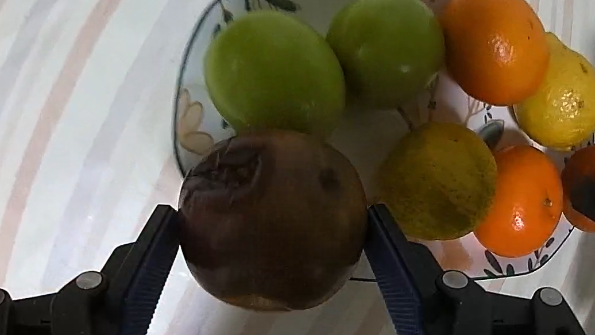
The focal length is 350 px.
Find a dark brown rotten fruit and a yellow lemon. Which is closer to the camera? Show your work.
Dark brown rotten fruit: at (274, 204), depth ≈ 8.9 cm
Yellow lemon: at (437, 181), depth ≈ 12.6 cm
Depths: 8.9 < 12.6
Closer to the camera: dark brown rotten fruit
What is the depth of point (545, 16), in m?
0.206
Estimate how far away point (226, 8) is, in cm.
15.9
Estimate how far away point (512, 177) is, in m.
0.142
